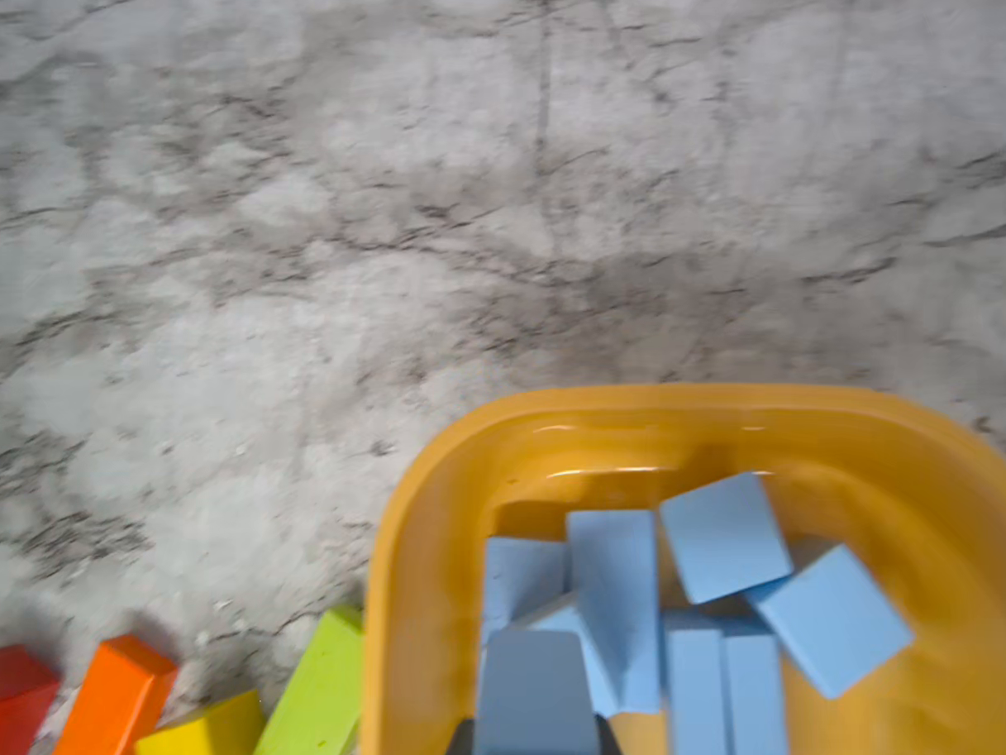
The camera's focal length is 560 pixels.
(1) With the gripper fingers opening to 1cm, is the blue block at 831,615 narrow enough to fit between them? Return JSON.
Solution: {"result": false}
(2) Which way across the photo must the blue brick at 611,537 be dragged so that it reaches the blue block at 831,615? Answer right or left. Return JSON.
Solution: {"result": "right"}
